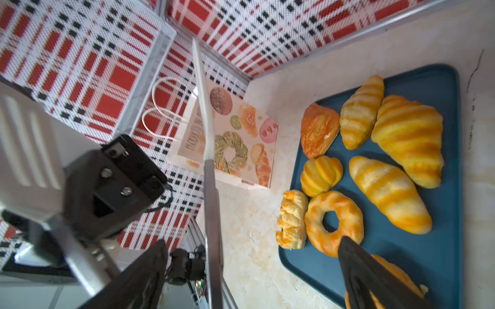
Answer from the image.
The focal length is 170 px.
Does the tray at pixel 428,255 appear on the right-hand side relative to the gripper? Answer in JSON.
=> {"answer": true}
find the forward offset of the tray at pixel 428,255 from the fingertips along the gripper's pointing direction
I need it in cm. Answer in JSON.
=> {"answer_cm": 7.6}
